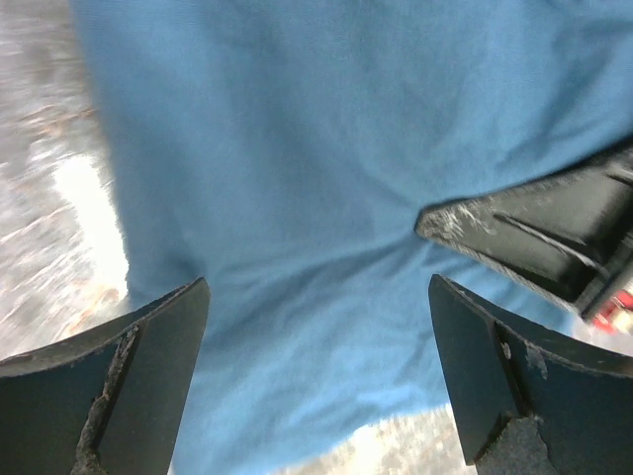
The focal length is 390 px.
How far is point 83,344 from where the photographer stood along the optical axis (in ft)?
0.28

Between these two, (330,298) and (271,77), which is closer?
(271,77)

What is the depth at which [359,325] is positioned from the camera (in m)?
0.21

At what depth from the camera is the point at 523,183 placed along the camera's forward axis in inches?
7.30

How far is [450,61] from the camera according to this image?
0.595 ft

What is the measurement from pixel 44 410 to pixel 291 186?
13.0cm

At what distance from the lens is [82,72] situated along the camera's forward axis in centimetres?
14.2

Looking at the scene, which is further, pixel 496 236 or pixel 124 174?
pixel 496 236

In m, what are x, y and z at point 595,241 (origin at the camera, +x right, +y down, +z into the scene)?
(0.119, 0.001, 0.166)

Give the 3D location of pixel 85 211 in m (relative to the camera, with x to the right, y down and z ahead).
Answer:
(-0.097, -0.011, 0.158)

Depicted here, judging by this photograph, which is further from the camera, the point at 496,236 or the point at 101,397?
the point at 496,236

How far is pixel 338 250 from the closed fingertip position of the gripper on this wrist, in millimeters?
47

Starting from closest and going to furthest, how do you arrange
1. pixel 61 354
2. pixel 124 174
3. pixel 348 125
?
1. pixel 61 354
2. pixel 124 174
3. pixel 348 125

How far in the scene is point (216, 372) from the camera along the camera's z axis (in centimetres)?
18.9

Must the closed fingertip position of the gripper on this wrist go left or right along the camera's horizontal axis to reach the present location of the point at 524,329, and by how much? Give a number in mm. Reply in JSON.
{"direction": "right", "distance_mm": 50}

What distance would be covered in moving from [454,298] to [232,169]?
0.11 m

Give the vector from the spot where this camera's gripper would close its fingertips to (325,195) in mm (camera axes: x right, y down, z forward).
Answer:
(3, -39, 35)

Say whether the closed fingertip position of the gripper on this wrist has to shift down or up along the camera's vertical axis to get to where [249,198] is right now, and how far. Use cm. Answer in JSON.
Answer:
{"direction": "up", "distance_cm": 3.7}

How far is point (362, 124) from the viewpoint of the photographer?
18.4cm

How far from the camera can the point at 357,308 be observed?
20.4 cm

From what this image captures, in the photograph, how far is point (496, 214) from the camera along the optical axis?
18.1 cm

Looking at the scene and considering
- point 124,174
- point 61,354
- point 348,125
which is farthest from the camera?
point 348,125

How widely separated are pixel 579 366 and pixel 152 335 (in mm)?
96

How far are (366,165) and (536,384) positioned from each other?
5.28 inches

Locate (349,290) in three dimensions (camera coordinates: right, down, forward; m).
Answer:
(0.014, 0.026, 0.200)

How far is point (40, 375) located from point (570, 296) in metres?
0.19

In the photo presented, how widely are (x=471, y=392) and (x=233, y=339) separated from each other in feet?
0.38
